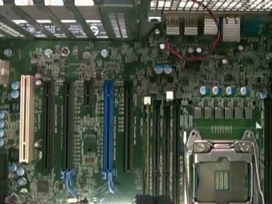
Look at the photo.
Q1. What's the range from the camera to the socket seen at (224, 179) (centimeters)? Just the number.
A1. 30

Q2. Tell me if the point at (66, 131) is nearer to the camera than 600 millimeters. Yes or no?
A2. Yes.

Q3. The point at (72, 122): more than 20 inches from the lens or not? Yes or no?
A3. No.

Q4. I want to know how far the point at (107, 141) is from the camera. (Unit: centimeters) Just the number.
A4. 30

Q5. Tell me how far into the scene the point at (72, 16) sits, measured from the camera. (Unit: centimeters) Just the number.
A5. 23

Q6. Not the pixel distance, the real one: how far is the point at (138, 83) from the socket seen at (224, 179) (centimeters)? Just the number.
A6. 13

